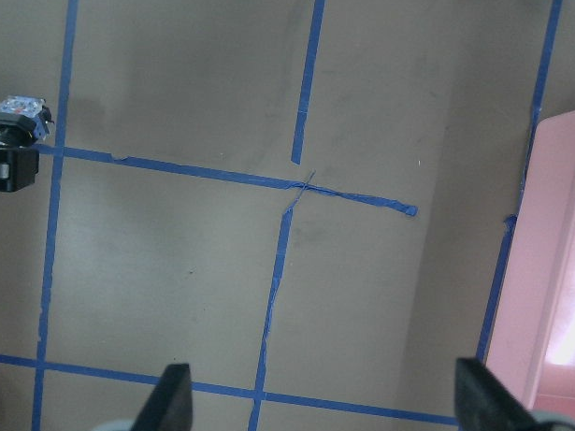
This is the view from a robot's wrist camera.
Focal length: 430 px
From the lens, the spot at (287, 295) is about 469mm away.
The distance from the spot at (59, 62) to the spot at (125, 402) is 369mm.
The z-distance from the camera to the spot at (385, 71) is 439mm.
